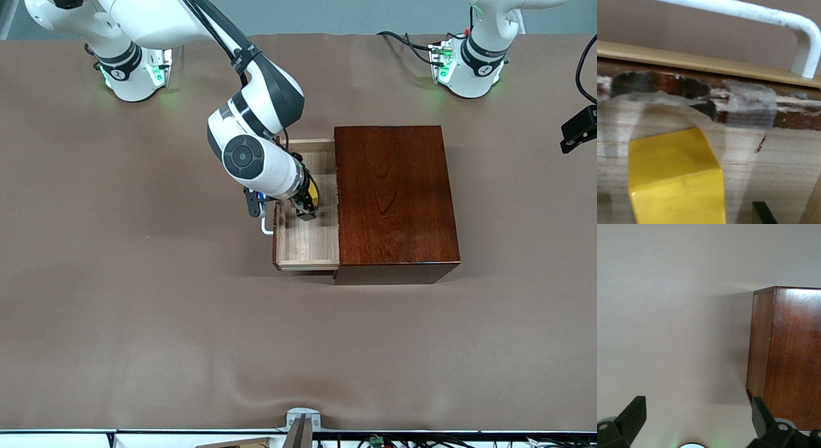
Is the block near (678, 188) less than 8 centimetres from where the fingers end? Answer: Yes
